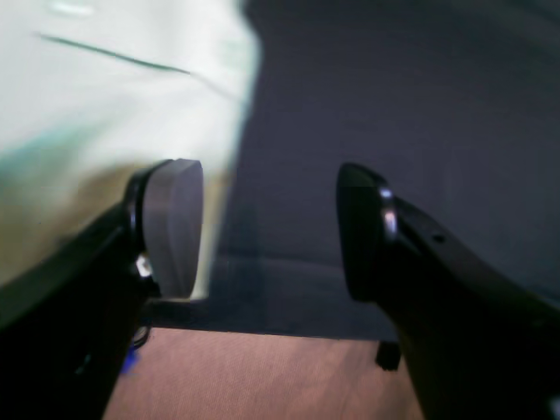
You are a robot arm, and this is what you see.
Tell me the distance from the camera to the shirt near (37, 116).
Approximately 158mm
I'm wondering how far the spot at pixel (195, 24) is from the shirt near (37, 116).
Approximately 97mm
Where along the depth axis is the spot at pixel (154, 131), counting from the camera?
Approximately 178mm
